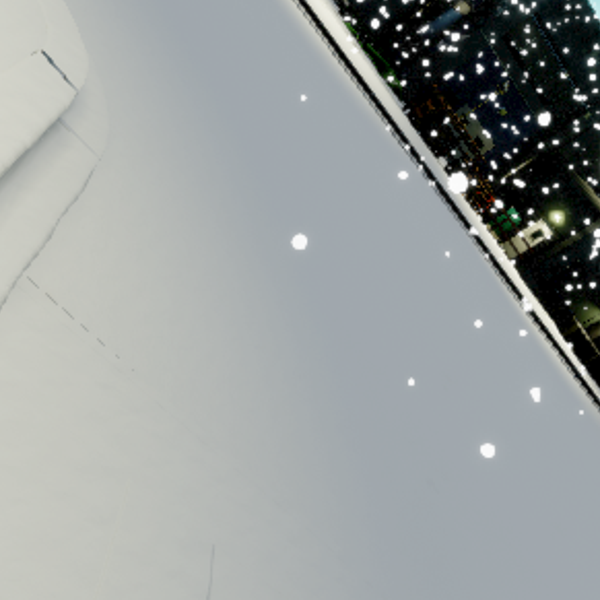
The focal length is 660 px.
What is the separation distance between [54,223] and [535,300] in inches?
1104

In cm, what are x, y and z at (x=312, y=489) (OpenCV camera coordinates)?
(10, 120, 453)

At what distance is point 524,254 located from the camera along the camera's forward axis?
99.6 ft

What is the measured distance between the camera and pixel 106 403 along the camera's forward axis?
333cm

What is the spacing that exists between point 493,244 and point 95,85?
24.3m

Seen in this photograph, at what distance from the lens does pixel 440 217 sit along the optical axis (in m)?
18.9

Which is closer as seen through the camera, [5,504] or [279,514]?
[5,504]

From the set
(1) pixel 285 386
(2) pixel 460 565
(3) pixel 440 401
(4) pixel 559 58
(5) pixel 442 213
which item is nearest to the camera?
(1) pixel 285 386

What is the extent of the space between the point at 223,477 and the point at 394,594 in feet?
5.66

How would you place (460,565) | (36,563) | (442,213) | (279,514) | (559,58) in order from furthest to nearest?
(559,58) > (442,213) > (460,565) > (279,514) > (36,563)

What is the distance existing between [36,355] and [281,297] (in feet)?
9.49

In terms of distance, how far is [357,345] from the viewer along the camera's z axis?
6.80 m

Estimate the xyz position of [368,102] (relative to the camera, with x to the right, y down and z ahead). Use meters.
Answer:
(2.17, -6.28, 19.98)

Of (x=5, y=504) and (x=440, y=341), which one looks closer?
(x=5, y=504)

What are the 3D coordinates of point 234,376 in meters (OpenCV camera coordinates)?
(-0.41, 0.46, 4.44)

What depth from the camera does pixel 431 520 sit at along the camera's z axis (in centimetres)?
598

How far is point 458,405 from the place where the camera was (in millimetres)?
8900

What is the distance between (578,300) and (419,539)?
2771 cm

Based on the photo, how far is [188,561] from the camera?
3.25 meters

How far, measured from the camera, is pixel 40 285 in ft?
11.0

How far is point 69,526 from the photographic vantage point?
2.80m

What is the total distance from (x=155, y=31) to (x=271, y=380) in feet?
13.6

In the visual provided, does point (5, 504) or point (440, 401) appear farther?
point (440, 401)
